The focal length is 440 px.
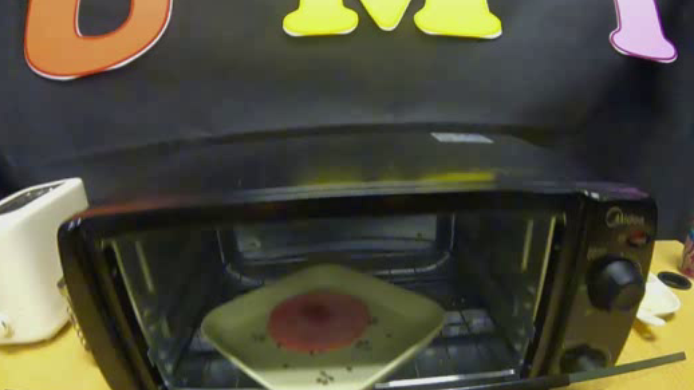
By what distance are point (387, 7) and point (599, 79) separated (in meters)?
0.364

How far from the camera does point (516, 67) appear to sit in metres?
0.604

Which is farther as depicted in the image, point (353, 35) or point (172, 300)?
point (353, 35)

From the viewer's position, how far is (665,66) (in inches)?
23.86

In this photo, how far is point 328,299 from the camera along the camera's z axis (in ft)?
1.008

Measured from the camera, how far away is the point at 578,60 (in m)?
0.605

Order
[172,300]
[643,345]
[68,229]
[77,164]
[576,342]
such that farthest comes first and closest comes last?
[77,164] → [643,345] → [172,300] → [576,342] → [68,229]

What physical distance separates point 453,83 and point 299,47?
0.225 meters

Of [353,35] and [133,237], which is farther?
[353,35]

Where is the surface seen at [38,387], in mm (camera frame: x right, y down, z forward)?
(-288, 173, 277)

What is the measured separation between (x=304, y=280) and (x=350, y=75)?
37.5cm

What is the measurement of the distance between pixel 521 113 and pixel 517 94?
0.112 ft

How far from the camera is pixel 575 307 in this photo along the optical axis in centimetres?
20.1

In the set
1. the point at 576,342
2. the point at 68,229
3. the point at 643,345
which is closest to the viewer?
the point at 68,229

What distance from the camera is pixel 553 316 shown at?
208 mm

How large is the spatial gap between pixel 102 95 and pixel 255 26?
0.810ft

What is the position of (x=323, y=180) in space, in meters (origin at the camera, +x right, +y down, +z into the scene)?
(-0.011, -0.008, 0.207)

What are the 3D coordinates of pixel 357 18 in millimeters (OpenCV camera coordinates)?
(10, -296, 577)

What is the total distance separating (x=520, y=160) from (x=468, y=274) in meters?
0.129

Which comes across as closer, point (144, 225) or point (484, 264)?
point (144, 225)

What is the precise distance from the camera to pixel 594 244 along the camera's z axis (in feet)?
0.623

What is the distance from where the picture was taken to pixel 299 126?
1.951 feet

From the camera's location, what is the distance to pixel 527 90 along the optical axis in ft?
2.000
